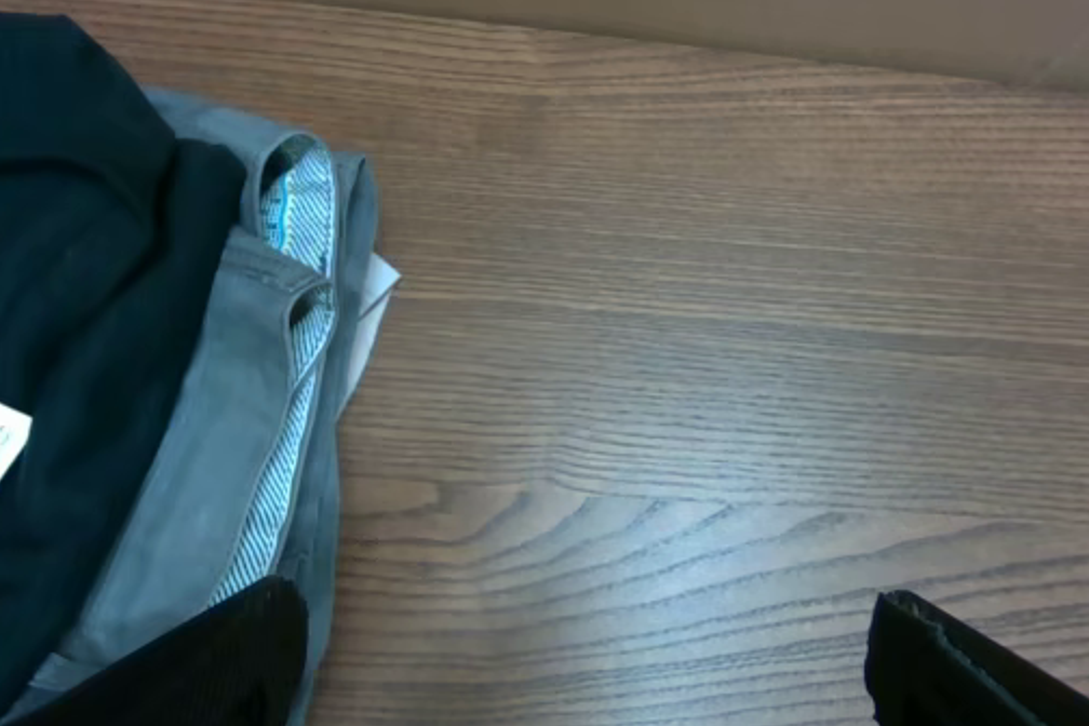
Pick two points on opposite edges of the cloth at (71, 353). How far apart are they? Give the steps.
Actual size ≈ 18.1 cm
Edges: (71, 24), (71, 623)
Size in pixels = 623 - 24 = 599 px
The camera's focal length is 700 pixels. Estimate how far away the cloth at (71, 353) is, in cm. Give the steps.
Depth = focal length · actual size / size in pixels = 700 · 18.1 / 599 = 21.2 cm
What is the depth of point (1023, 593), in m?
0.323
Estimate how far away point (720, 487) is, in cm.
32.5
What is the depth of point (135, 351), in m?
0.221
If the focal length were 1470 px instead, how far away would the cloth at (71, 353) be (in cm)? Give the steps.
Depth = focal length · actual size / size in pixels = 1470 · 18.1 / 599 = 44.4 cm
